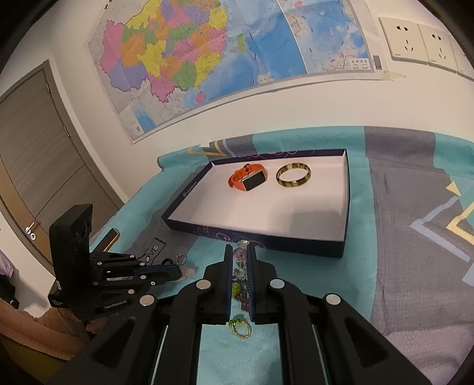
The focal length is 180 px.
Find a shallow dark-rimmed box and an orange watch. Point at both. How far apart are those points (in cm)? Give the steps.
Shallow dark-rimmed box: at (305, 218), depth ≈ 22.9 cm
Orange watch: at (251, 175), depth ≈ 31.1 cm
Difference in the image plane ≈ 9.6 cm
Depth difference = 31.1 − 22.9 = 8.2 cm
Straight-line distance = √(difference in the image plane² + depth difference²) = √(9.6² + 8.2²) = 12.6 cm
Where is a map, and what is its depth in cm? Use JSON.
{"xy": [165, 58], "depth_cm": 34.8}
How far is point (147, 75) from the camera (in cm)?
41.4
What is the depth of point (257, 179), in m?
0.317
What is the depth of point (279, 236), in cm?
18.8
